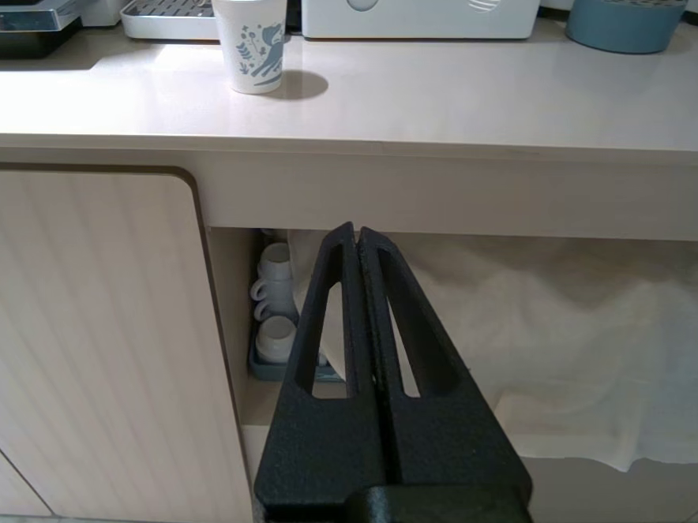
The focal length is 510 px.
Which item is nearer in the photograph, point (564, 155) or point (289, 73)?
point (564, 155)

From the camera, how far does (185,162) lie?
45.3 cm

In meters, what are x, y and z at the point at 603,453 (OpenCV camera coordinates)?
(0.380, 0.289, 0.790)

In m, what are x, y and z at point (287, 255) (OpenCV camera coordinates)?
(-0.097, -0.009, 0.793)

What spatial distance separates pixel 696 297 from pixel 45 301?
2.801ft

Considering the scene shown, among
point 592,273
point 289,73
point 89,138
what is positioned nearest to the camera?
point 89,138

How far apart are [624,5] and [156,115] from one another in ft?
1.72

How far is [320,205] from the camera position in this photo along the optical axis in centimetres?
49.1

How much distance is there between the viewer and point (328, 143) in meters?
0.44

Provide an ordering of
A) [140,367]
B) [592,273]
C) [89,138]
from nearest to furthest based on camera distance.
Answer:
[89,138], [140,367], [592,273]

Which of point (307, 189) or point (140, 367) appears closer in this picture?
point (307, 189)

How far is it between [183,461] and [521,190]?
0.66 meters

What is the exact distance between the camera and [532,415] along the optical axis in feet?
2.59

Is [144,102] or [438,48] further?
[438,48]

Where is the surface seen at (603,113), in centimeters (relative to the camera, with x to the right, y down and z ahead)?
(23.9, -14.0, 50.0)

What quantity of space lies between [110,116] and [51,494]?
798 mm

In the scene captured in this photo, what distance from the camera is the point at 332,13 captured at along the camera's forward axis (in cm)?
59.4

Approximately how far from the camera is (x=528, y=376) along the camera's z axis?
787 millimetres

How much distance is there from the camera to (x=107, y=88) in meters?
0.50

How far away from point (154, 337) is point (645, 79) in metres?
0.62

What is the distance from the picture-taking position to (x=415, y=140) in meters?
0.45

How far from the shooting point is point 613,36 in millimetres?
611

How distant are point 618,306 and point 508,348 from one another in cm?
15.8
